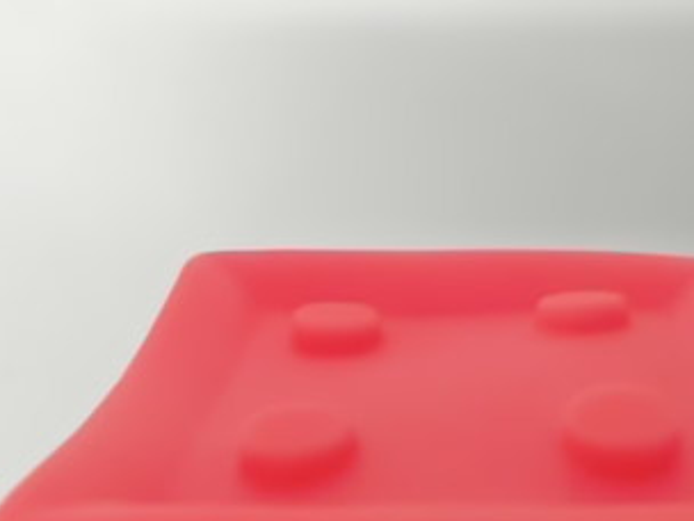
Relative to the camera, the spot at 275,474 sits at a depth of 3 in.
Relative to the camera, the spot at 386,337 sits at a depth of 4 in.
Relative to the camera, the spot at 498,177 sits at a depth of 9 in.
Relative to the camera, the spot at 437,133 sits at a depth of 9 in.
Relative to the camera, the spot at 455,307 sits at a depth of 4 in.
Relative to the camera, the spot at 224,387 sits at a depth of 3 in.
